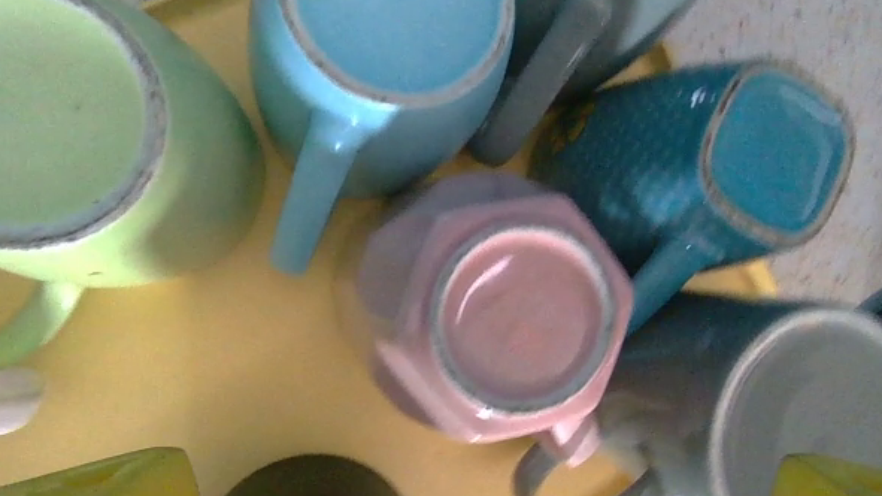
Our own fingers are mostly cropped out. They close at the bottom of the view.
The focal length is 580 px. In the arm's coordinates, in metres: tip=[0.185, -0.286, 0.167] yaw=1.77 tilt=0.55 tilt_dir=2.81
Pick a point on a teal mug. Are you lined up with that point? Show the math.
Teal mug: pixel (703, 166)
Where the gripper would land: (422, 410)
Gap right in the picture ≈ 0.078 m
Gap up in the picture ≈ 0.063 m
Picture right, in the arm's axes = (cos(yaw), sin(yaw)) = (cos(1.77), sin(1.77)) = (-0.198, 0.980)
Picture up, in the arm's axes = (-sin(yaw), cos(yaw)) = (-0.980, -0.198)
Move = gap right × picture right + gap up × picture up = 0.078 × (-0.198, 0.980) + 0.063 × (-0.980, -0.198) = (-0.077, 0.064) m
New position = tip + move = (0.185, -0.286) + (-0.077, 0.064) = (0.108, -0.222) m
Length of the move = √((-0.077)² + 0.064²) = 0.100 m
Lined up (within 0.02 m)? 0.100 ≥ 0.02, so no
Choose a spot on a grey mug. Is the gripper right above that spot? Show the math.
Grey mug: pixel (727, 386)
Where the gripper would land: (422, 410)
Gap right in the picture ≈ 0.077 m
Gap up in the picture ≈ 0.004 m
Picture right, in the arm's axes = (cos(yaw), sin(yaw)) = (cos(1.77), sin(1.77)) = (-0.198, 0.980)
Picture up, in the arm's axes = (-sin(yaw), cos(yaw)) = (-0.980, -0.198)
Move = gap right × picture right + gap up × picture up = 0.077 × (-0.198, 0.980) + 0.004 × (-0.980, -0.198) = (-0.019, 0.075) m
New position = tip + move = (0.185, -0.286) + (-0.019, 0.075) = (0.166, -0.211) m
Length of the move = √((-0.019)² + 0.075²) = 0.077 m
Lined up (within 0.02 m)? 0.077 ≥ 0.02, so no
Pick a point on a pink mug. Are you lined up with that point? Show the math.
Pink mug: pixel (494, 299)
Where the gripper would land: (422, 410)
Gap right in the picture ≈ 0.016 m
Gap up in the picture ≈ 0.027 m
Picture right, in the arm's axes = (cos(yaw), sin(yaw)) = (cos(1.77), sin(1.77)) = (-0.198, 0.980)
Picture up, in the arm's axes = (-sin(yaw), cos(yaw)) = (-0.980, -0.198)
Move = gap right × picture right + gap up × picture up = 0.016 × (-0.198, 0.980) + 0.027 × (-0.980, -0.198) = (-0.030, 0.010) m
New position = tip + move = (0.185, -0.286) + (-0.030, 0.010) = (0.155, -0.276) m
Length of the move = √((-0.030)² + 0.010²) = 0.032 m
Lined up (within 0.02 m)? 0.032 ≥ 0.02, so no
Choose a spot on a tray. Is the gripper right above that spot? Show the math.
Tray: pixel (226, 363)
Where the gripper would land: (422, 410)
Gap right in the picture ≈ -0.059 m
Gap up in the picture ≈ -0.002 m
Picture right, in the arm's axes = (cos(yaw), sin(yaw)) = (cos(1.77), sin(1.77)) = (-0.198, 0.980)
Picture up, in the arm's axes = (-sin(yaw), cos(yaw)) = (-0.980, -0.198)
Move = gap right × picture right + gap up × picture up = -0.059 × (-0.198, 0.980) + (-0.002) × (-0.980, -0.198) = (0.014, -0.057) m
New position = tip + move = (0.185, -0.286) + (0.014, -0.057) = (0.199, -0.343) m
Length of the move = √(0.014² + (-0.057)²) = 0.059 m
Lined up (within 0.02 m)? 0.059 ≥ 0.02, so no
